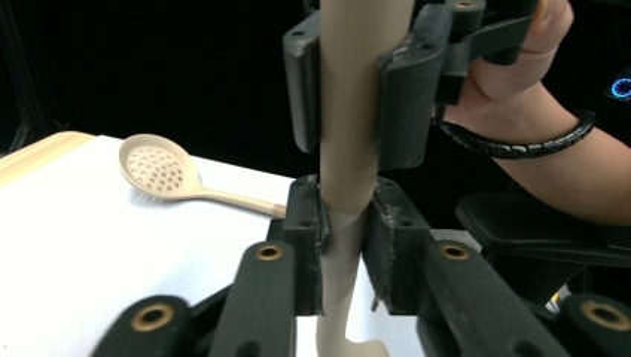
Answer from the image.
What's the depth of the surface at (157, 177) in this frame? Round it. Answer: The camera is 41 centimeters from the surface at (157, 177).
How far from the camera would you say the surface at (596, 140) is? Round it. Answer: It's 28 centimeters away.
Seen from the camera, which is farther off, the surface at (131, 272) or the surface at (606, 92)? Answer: The surface at (606, 92) lies farther out.
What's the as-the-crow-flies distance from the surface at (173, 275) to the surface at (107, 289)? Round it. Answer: Roughly 6 centimeters in a straight line.
